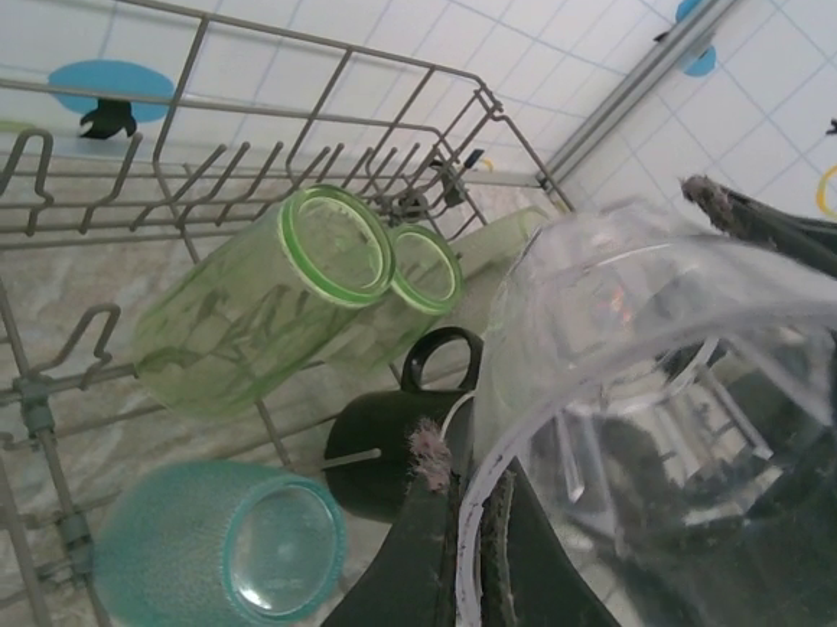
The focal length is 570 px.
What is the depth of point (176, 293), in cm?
28.0
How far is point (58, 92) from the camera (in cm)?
41.3
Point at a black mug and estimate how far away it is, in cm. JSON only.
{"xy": [380, 421], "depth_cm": 32.4}
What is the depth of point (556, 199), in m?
0.904
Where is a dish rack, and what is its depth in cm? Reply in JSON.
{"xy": [62, 205], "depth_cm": 38.6}
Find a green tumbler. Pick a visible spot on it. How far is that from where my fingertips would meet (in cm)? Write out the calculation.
Where the fingertips would meet: at (468, 478), depth ≈ 9.6 cm
Green tumbler: at (286, 284), depth ≈ 24.0 cm
Ahead = object depth − fingertip depth = 24.0 − 9.6 = 14.4 cm
Right of the fingertips ≈ -7.5 cm
Down from the fingertips ≈ -3.3 cm
Total distance = √(ahead² + right² + down²) = √(14.4² + (-7.5)² + (-3.3)²) = 16.6 cm
